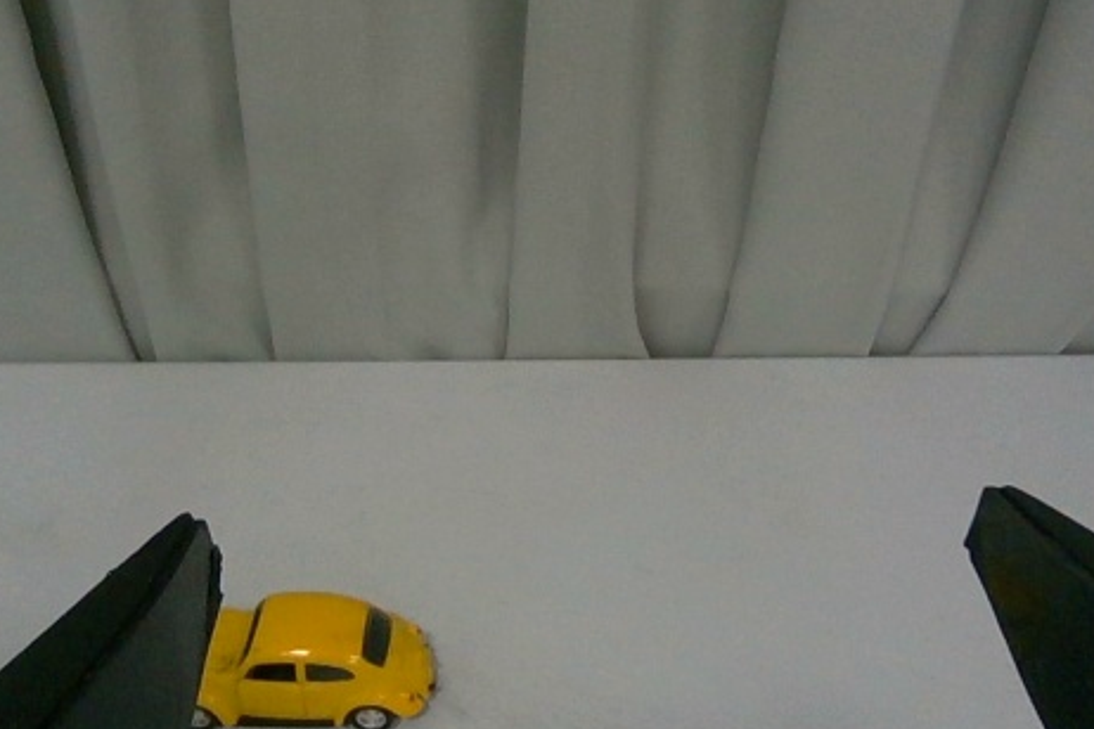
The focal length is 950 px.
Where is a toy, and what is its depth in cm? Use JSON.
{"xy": [313, 661], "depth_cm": 35.8}
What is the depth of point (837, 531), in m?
0.470
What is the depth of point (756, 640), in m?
0.412
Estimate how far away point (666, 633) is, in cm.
41.6
